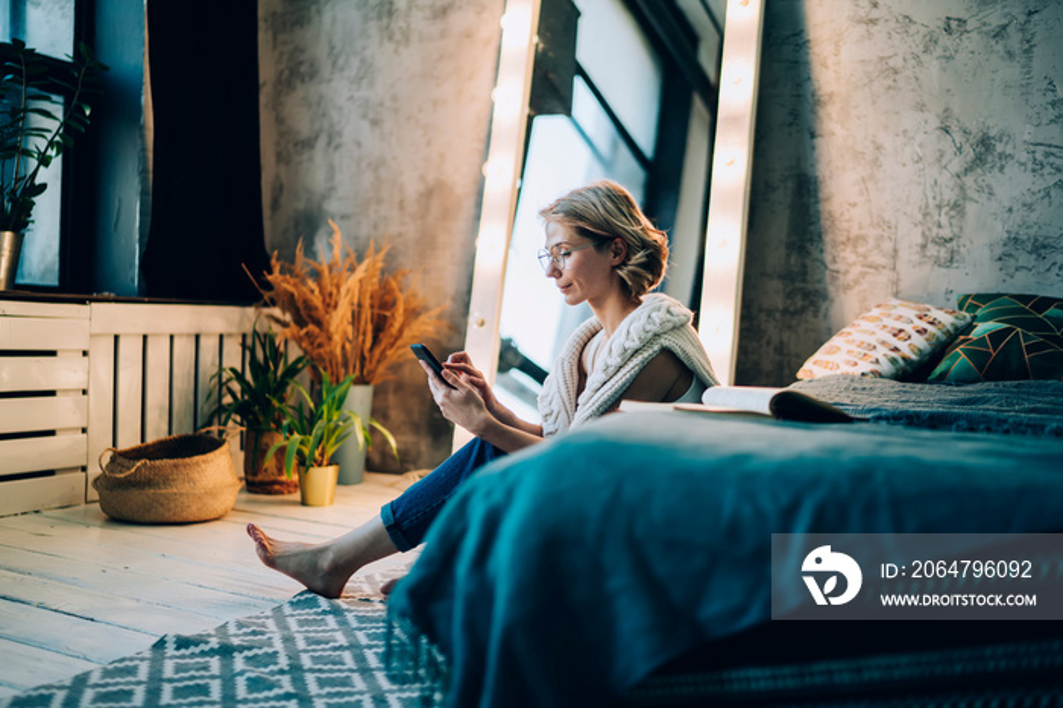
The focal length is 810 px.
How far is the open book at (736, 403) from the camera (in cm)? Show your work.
Opposite edges: (622, 402), (853, 418)
True size: about 32.3 cm
Size in the image = sqrt((853 - 622)^2 + (418 - 402)^2) = 232 px
Distance from the camera = focal length * true size / size in the image = 810 * 32.3 / 232 = 112.8 cm
